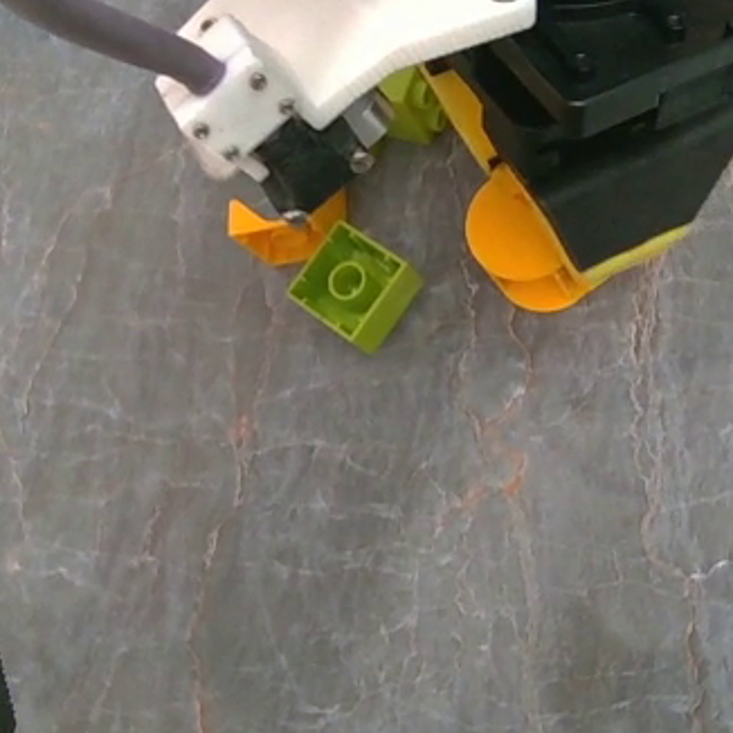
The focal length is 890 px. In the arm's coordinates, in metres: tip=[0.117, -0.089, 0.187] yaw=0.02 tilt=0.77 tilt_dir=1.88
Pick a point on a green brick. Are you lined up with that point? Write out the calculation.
Green brick: at (356, 286)
Spot straight below the gripper: (610, 630)
Error right in the picture: about -0.078 m
Error up in the picture: about 0.115 m
Picture right, in the arm's axes = (cos(yaw), sin(yaw)) = (cos(0.02), sin(0.02)) = (1.000, 0.020)
Picture up, in the arm's axes = (-sin(yaw), cos(yaw)) = (-0.020, 1.000)
Move = error right * picture right + error up * picture up = -0.078 * (1.000, 0.020) + 0.115 * (-0.020, 1.000) = (-0.080, 0.113) m
Target = tip + move = (0.117, -0.089) + (-0.080, 0.113) = (0.037, 0.024) m
Length of the move = sqrt((-0.080)^2 + 0.113^2) = 0.138 m
Lined up (within 0.02 m)? 0.138 >= 0.02, so no
